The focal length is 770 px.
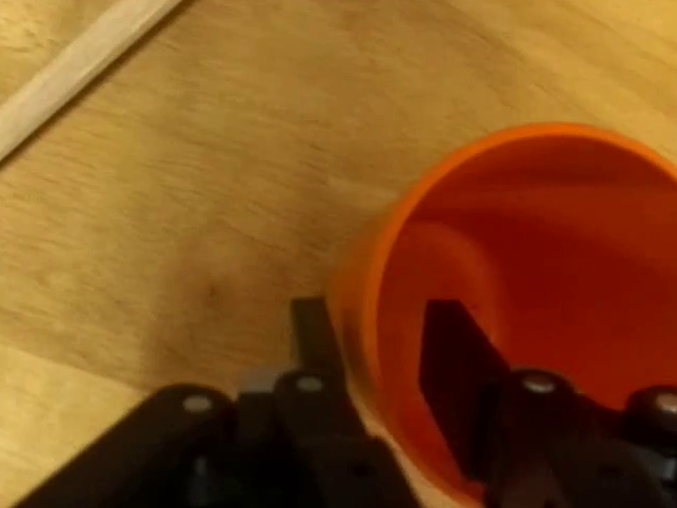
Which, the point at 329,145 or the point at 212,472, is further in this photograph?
the point at 329,145

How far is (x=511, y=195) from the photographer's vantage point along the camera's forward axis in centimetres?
20.6

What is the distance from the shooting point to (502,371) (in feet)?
0.448

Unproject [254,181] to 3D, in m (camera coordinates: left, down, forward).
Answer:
(0.025, -0.022, 0.231)

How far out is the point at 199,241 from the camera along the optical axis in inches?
8.90

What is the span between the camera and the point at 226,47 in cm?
23.1

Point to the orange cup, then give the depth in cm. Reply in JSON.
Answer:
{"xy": [604, 282], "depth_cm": 19.8}

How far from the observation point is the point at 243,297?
0.746 feet

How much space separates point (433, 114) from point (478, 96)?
1.6cm

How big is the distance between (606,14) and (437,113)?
0.065 m

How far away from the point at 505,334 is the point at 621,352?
0.142 ft

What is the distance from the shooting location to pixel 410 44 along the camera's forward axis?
0.244m

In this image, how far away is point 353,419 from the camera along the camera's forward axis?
117 millimetres

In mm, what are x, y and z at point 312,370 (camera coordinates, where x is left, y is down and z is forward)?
(5, 20, 131)

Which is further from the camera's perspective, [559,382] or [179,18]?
[179,18]

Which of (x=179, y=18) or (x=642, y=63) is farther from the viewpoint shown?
(x=642, y=63)

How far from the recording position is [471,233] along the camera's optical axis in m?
0.229

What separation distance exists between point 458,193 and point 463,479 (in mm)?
80
